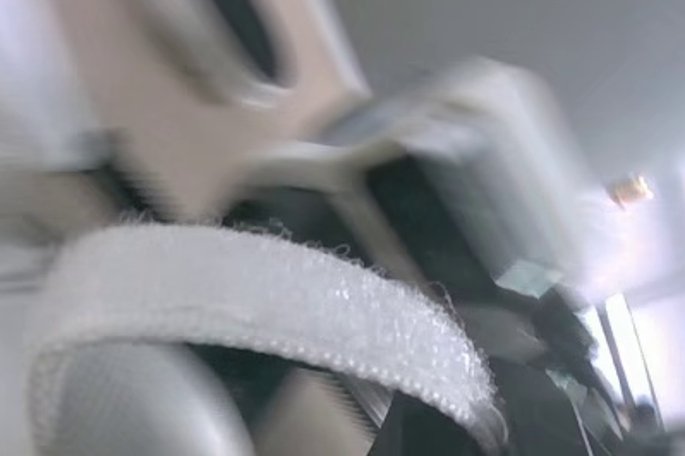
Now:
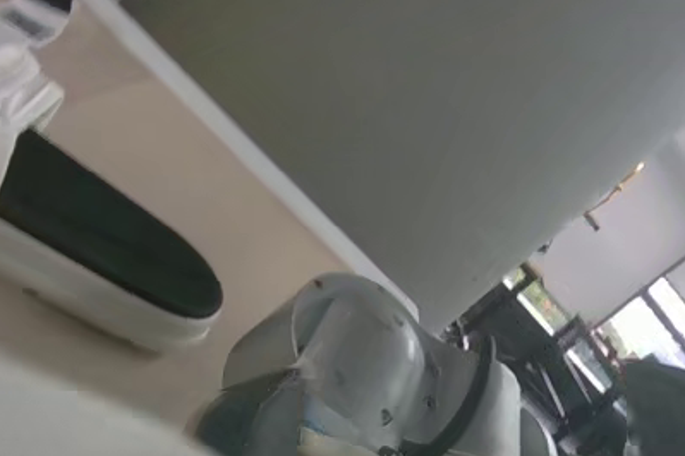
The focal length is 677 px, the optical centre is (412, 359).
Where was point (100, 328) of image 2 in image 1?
[187, 51]
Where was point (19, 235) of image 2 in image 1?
out of view
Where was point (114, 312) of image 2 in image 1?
[205, 41]
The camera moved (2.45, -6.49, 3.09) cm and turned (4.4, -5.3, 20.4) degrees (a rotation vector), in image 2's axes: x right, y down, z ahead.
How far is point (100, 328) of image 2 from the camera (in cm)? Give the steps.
Match in image 1: (187, 51)
Lens distortion: small
With the camera's turn undone = (187, 51) rotated by (-4.4, 5.3, -20.4) degrees = (180, 200)
Shift in y = 200 − 328 = -128 px
Pixels from centre = 200 − 359 = -159 px
Depth = (focal length × move down − pixels from centre × move ahead) / shift = (677 × (-6.49) − (-159) × 3.09) / (-128) = (-4393.73 − (-491.31)) / (-128) = -3902.42 / (-128) = 30.5 cm
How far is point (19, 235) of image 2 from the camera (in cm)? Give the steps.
Match in image 1: out of view, so can't triangulate
Estimated depth ≈ 26.2 cm
